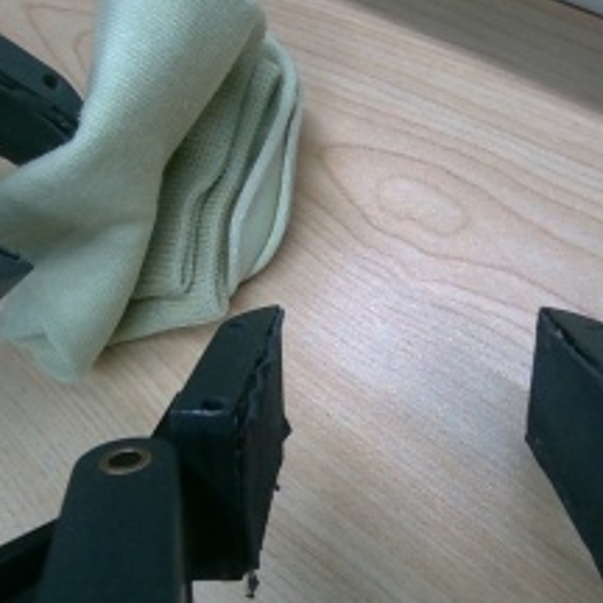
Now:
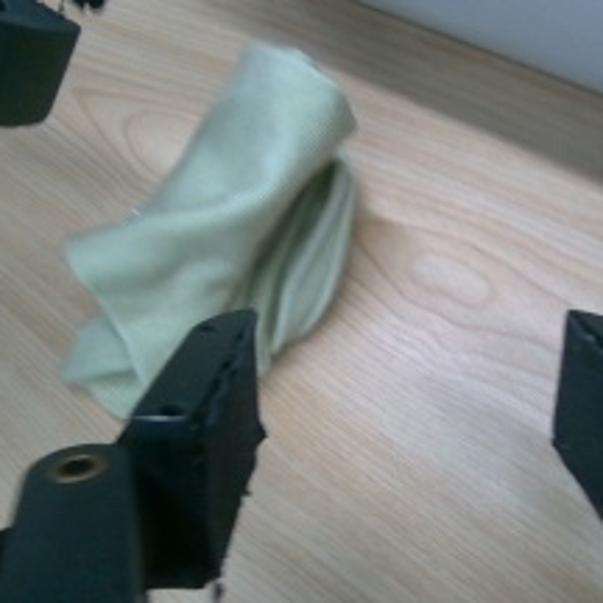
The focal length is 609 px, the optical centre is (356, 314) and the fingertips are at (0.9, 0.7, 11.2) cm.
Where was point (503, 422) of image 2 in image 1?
[474, 356]
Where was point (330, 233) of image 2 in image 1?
[278, 154]
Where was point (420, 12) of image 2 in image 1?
out of view
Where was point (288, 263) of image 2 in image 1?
[237, 191]
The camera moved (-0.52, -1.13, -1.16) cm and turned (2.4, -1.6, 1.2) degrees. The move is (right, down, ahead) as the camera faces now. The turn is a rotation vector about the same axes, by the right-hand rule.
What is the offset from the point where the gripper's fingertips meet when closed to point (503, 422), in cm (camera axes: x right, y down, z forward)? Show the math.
Match in image 1: (474, 356)
Lens distortion: small
Without the rotation = (474, 356) rotated by (-2.4, 1.6, -1.2) degrees = (493, 379)
Disparity in y = 379 - 422 = -43 px
Pixels from centre = 379 - 314 = 65 px
Depth = (focal length · move down - pixels from centre · move ahead) / disparity = (609 · (-1.13) - 65 · (-1.16)) / (-43) = (-688.17 - (-75.4)) / (-43) = -612.77 / (-43) = 14.3 cm
Right of the camera = (x - centre x) · depth / focal length = (503 - 356) · 14.3 / 609 = 3.5 cm
Down from the camera = (y - centre y) · depth / focal length = (422 - 314) · 14.3 / 609 = 2.5 cm
From the fingertips = (right, down, depth) - fingertips = (3.5, 2.5, 14.3) - (0.9, 0.7, 11.2) = (2.6, 1.8, 3.1) cm
Between the fingers? no
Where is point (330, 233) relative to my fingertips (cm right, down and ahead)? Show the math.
Match in image 1: (278, 154)
Lens distortion: small
Without the rotation = (278, 154) rotated by (-2.4, 1.6, -1.2) degrees = (293, 183)
Disparity in y = 183 - 233 = -50 px
Pixels from centre = 183 - 314 = -131 px
Depth = (focal length · move down - pixels from centre · move ahead) / disparity = (609 · (-1.13) - (-131) · (-1.16)) / (-50) = (-688.17 - 151.96) / (-50) = -840.13 / (-50) = 16.8 cm
Right of the camera = (x - centre x) · depth / focal length = (330 - 356) · 16.8 / 609 = -0.7 cm
Down from the camera = (y - centre y) · depth / focal length = (233 - 314) · 16.8 / 609 = -2.2 cm
From the fingertips = (right, down, depth) - fingertips = (-0.7, -2.2, 16.8) - (0.9, 0.7, 11.2) = (-1.6, -2.9, 5.6) cm
Between the fingers? no
